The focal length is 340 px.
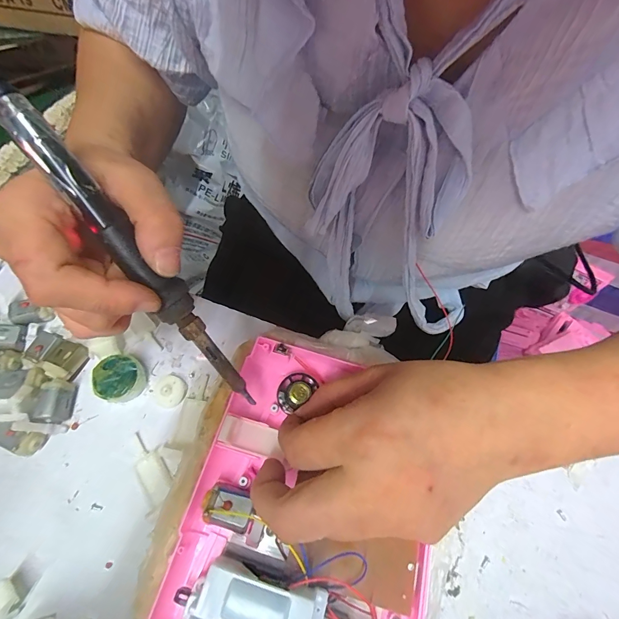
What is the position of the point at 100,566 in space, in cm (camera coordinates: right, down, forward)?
(-12.7, 15.7, 20.9)

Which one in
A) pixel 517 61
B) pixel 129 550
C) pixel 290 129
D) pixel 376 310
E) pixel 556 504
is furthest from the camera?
pixel 376 310

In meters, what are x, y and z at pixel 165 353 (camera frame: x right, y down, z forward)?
(-0.114, 0.035, 0.270)

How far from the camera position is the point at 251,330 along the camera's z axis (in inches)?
11.26

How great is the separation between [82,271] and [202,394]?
0.457 feet

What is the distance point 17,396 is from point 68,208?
150 mm

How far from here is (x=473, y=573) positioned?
0.22m

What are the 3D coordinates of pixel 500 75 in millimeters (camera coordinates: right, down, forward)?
(89, -109, 160)

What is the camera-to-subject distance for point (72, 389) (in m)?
0.25

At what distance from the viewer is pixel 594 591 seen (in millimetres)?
217

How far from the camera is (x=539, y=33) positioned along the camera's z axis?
0.474 ft

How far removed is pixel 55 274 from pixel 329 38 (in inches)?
6.38

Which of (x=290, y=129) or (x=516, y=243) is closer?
(x=290, y=129)

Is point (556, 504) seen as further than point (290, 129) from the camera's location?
Yes

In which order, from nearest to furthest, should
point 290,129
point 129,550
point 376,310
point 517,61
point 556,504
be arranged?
point 517,61 → point 290,129 → point 129,550 → point 556,504 → point 376,310

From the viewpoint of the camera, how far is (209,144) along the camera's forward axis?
2.365 feet

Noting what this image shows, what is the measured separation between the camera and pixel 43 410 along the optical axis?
0.23m

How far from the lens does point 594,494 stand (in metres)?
0.24

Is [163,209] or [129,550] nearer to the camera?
[163,209]

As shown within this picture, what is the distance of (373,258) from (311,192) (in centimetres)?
7.2

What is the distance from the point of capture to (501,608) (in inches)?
8.29

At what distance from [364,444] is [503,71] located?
7.08 inches

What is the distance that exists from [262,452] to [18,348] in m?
0.21
